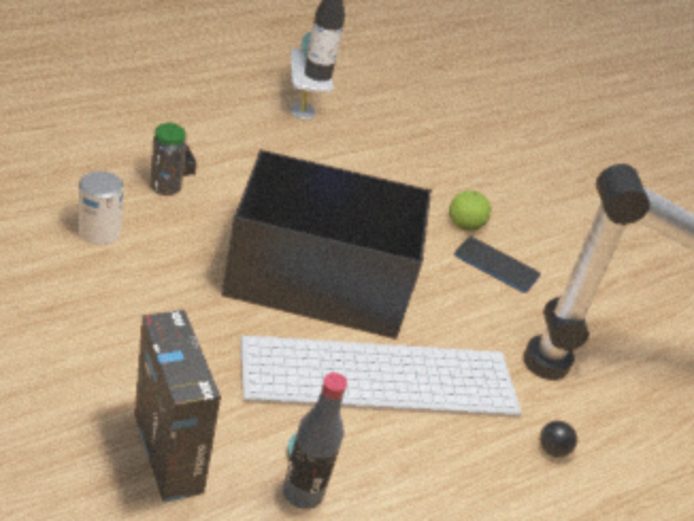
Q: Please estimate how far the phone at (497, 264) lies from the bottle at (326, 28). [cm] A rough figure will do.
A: About 57 centimetres.
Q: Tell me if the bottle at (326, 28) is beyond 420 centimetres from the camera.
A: No
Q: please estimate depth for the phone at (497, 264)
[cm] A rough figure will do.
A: Its depth is about 176 centimetres.
